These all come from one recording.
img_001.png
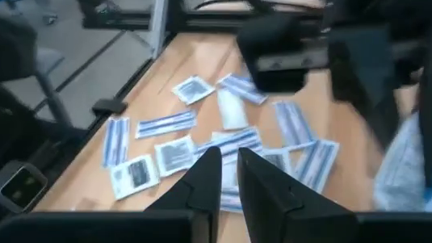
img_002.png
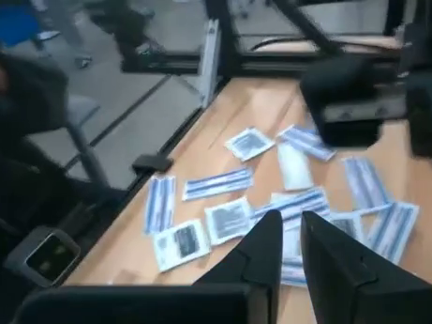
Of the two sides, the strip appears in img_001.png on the right.
